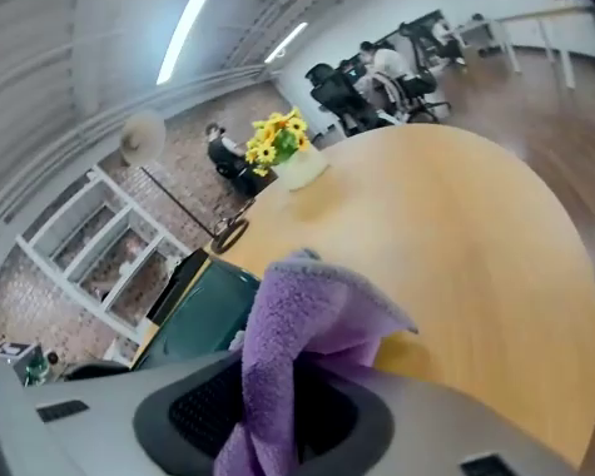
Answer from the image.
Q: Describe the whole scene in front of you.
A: A fuzzy purple cloth hangs at my gripper, over a light wooden table with a rounded edge. A pot of yellow flowers sits toward the far side of the table, with a dark green object and a lamp nearby. Behind it is an office-like room with brick walls, a white shelf or frame, and people sitting on black chairs.
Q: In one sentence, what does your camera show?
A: My camera shows a purple cloth at the gripper in front of a wooden table with yellow flowers on it, in a room where people are seated in the background.
Q: is pixel (226, 183) nearer to camera compared to pixel (227, 93)
A: Yes
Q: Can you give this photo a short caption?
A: Purple cloth above a wooden table
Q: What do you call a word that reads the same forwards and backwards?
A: It's called a palindrome, like 'level'.
